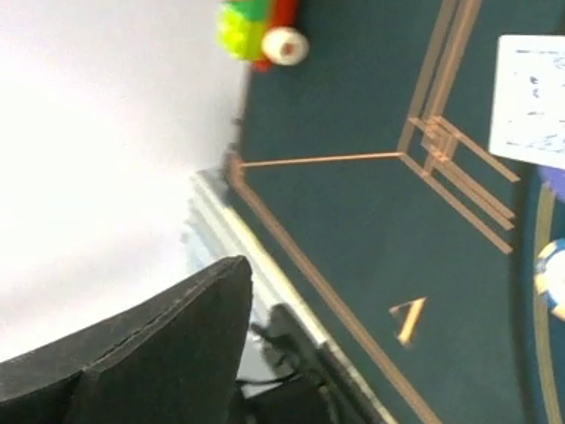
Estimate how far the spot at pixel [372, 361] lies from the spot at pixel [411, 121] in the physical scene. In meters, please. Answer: about 0.194 m
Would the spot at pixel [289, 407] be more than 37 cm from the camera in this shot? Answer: yep
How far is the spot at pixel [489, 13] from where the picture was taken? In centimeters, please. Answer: about 33.5 cm
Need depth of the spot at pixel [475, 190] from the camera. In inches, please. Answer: about 14.4 in
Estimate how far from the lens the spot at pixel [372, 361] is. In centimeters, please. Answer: about 49.3 cm
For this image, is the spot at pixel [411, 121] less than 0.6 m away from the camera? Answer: yep
